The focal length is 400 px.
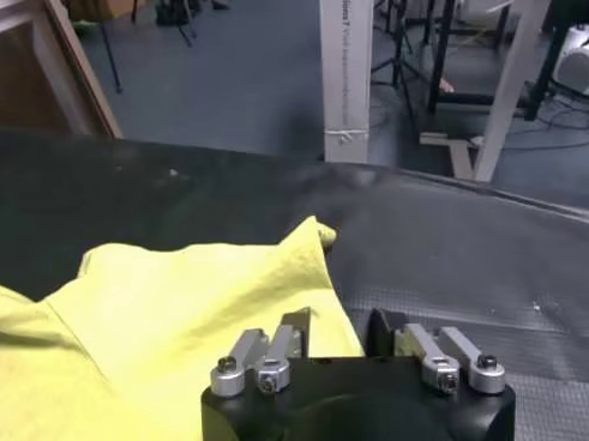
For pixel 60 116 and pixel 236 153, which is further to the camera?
pixel 60 116

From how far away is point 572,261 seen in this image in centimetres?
24.7

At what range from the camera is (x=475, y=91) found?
7.020 ft

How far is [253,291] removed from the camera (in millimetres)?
234

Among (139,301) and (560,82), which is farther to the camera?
(560,82)

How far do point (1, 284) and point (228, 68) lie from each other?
8.071 feet

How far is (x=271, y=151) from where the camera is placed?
1.825 metres

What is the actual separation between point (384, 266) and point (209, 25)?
3338mm

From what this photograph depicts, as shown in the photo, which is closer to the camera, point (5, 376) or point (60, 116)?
point (5, 376)

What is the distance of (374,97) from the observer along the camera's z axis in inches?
82.68

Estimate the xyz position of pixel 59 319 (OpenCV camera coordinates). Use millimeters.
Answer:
(-136, 58, 238)

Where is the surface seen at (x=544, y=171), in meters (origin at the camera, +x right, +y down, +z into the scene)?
(1.059, -0.206, 1.591)

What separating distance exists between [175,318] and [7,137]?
300 mm

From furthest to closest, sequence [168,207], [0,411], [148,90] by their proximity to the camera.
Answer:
[148,90] > [168,207] > [0,411]

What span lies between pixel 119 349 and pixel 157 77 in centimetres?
255.0

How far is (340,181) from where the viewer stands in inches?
12.72

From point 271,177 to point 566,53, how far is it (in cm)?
243.0

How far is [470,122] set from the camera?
188.2 cm

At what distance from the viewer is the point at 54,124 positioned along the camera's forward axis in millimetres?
1112

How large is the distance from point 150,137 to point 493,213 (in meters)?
1.919

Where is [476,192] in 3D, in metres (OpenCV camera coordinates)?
(0.145, -0.022, 0.302)

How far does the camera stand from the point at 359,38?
86.2 cm

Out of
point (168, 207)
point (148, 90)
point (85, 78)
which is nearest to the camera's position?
point (168, 207)
